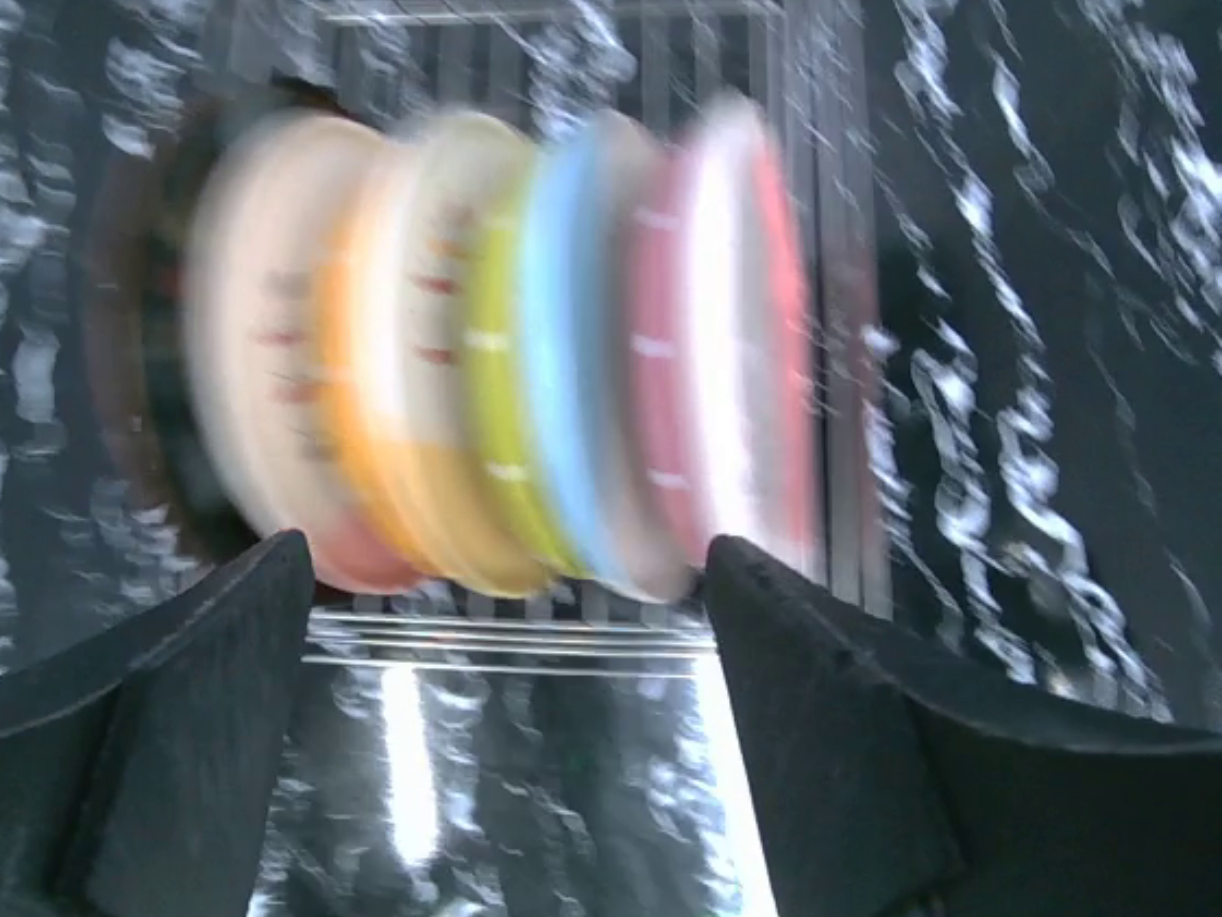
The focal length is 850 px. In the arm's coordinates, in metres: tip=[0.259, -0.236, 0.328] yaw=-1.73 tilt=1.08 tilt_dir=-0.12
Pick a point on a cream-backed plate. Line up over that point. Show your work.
Cream-backed plate: at (266, 216)
Going straight down, the gripper lands at: (570, 610)
Error right in the picture ≈ -0.107 m
Error up in the picture ≈ 0.139 m
Picture right, in the arm's axes = (cos(yaw), sin(yaw)) = (cos(-1.73), sin(-1.73)) = (-0.159, -0.987)
Picture up, in the arm's axes = (-sin(yaw), cos(yaw)) = (0.987, -0.159)
Move = error right × picture right + error up × picture up = -0.107 × (-0.159, -0.987) + 0.139 × (0.987, -0.159) = (0.154, 0.084) m
Target = tip + move = (0.259, -0.236) + (0.154, 0.084) = (0.413, -0.152) m
Distance to move = √(0.154² + 0.084²) = 0.175 m
Lined up to begin with (within 0.02 m)? 0.175 ≥ 0.02, so no
